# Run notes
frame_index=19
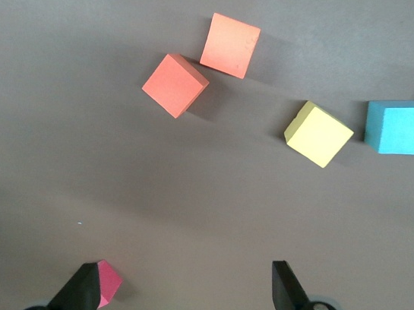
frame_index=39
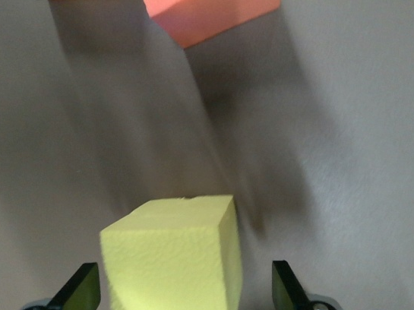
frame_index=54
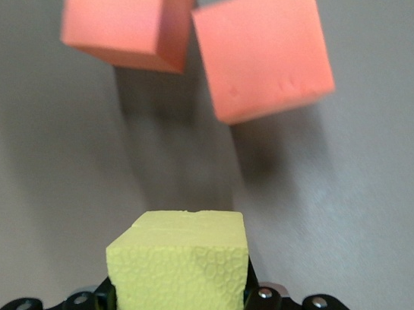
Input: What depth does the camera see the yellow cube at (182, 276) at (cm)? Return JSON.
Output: {"answer_cm": 11.9}
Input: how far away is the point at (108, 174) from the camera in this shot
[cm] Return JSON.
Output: {"answer_cm": 23.3}
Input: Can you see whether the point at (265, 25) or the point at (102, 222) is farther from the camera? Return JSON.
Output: {"answer": "point at (102, 222)"}
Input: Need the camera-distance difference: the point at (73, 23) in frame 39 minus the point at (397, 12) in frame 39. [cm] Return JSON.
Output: {"answer_cm": 3.5}
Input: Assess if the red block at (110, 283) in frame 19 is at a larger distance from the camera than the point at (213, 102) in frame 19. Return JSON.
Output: {"answer": true}
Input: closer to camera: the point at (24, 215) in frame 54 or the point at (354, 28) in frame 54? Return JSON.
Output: {"answer": "point at (354, 28) in frame 54"}
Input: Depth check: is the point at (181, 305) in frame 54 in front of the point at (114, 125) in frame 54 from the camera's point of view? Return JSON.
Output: {"answer": true}
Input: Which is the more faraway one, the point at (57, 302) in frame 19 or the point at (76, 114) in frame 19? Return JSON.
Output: {"answer": "point at (76, 114) in frame 19"}
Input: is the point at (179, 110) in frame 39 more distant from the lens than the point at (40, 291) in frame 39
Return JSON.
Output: {"answer": false}
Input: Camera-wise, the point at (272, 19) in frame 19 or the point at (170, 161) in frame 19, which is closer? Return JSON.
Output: {"answer": "point at (272, 19) in frame 19"}
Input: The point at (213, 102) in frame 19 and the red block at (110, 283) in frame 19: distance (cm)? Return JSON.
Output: {"answer_cm": 40.0}
